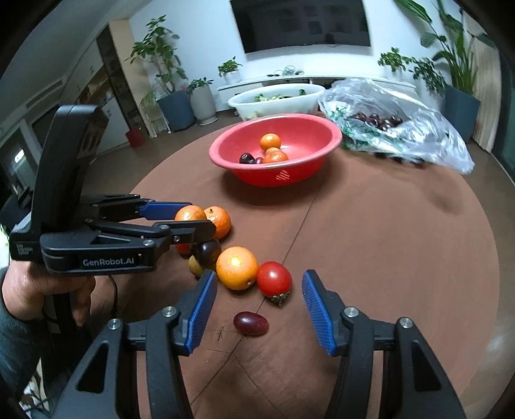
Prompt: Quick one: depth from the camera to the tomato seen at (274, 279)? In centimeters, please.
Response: 15.1 cm.

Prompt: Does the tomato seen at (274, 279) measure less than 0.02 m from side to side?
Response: No.

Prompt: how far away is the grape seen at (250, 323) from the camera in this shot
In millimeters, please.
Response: 140 mm.

